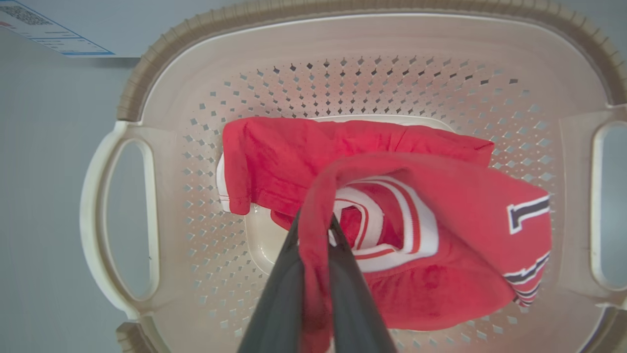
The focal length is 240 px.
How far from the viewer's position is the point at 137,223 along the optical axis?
0.233 meters

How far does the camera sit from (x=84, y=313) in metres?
0.252

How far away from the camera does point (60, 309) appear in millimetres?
248

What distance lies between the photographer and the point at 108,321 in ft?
0.840
